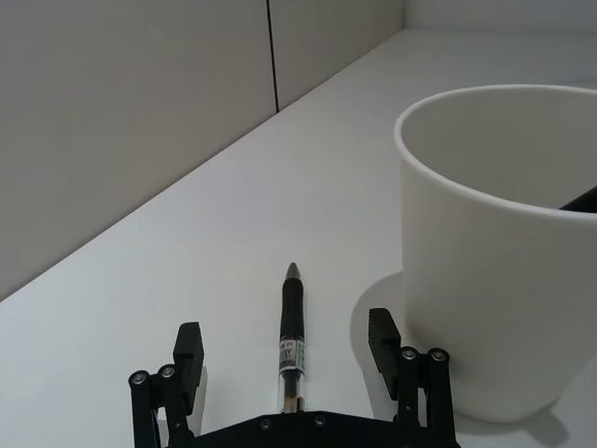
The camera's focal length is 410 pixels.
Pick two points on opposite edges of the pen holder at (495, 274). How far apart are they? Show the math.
True size ≈ 13.2 cm
Edges: (495, 85), (495, 421)
Size in the image = 421 − 85 = 336 px
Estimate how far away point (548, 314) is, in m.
0.109
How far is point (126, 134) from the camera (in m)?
0.299
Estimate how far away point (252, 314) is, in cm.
22.4
